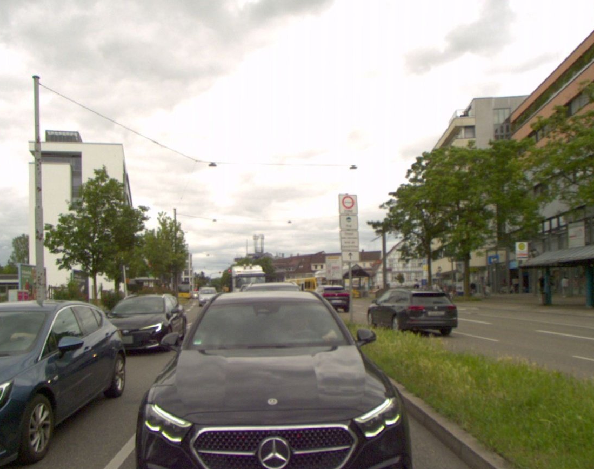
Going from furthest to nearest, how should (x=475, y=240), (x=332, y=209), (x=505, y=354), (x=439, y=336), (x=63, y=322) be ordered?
(x=475, y=240) > (x=439, y=336) > (x=332, y=209) > (x=505, y=354) > (x=63, y=322)

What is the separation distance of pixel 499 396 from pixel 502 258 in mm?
59704

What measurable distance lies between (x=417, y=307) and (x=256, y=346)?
9.44m

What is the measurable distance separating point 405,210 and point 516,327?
25699mm

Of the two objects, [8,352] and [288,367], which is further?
[8,352]

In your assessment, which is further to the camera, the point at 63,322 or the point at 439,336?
the point at 439,336

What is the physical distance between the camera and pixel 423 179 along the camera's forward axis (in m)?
46.9

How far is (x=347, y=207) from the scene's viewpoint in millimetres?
14735

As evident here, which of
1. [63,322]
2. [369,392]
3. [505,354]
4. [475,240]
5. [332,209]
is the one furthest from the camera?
[475,240]

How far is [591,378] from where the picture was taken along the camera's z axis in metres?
8.84

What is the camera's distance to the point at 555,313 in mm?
25942

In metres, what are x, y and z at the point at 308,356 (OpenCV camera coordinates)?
(0.11, 1.30, 5.12)

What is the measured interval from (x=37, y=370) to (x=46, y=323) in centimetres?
88

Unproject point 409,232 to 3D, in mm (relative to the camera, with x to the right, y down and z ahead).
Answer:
(10532, 95, 48444)

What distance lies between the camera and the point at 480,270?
6459cm

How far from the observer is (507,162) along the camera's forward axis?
38.4m

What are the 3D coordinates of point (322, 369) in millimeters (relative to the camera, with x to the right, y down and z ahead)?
(198, 1148, 4077)

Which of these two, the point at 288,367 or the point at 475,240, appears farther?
the point at 475,240

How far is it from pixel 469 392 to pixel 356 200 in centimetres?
958

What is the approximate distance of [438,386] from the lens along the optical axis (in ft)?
19.9

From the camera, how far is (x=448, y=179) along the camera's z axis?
37.6 m

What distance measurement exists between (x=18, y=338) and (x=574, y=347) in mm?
13455

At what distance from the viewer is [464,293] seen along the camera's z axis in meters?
47.6
